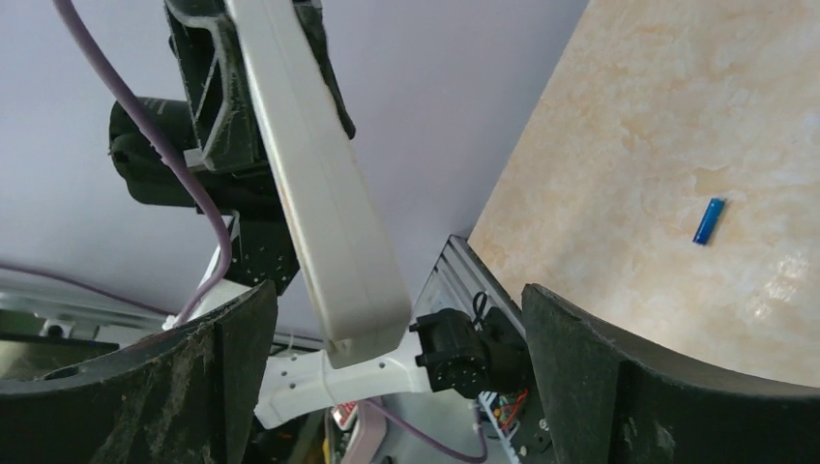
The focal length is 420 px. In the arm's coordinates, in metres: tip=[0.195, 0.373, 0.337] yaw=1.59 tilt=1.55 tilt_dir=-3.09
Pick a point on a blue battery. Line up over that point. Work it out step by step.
Blue battery: pixel (716, 205)
Where the gripper would land: right of the picture
Offset right in the picture ~ 0.007 m, ignoring height (the point only appears left of the landing spot because of the viewpoint)
Offset up in the picture ~ 0.171 m
Picture right, in the arm's axes = (cos(yaw), sin(yaw)) = (cos(1.59), sin(1.59)) = (-0.019, 1.000)
Picture up, in the arm's axes = (-sin(yaw), cos(yaw)) = (-1.000, -0.019)
Move = offset right * picture right + offset up * picture up = 0.007 * (-0.019, 1.000) + 0.171 * (-1.000, -0.019) = (-0.171, 0.004) m
New position = tip + move = (0.195, 0.373) + (-0.171, 0.004) = (0.024, 0.377) m
Length of the move = sqrt((-0.171)**2 + 0.004**2) = 0.171 m
Already lined up (within 0.02 m)? 0.171 >= 0.02, so no
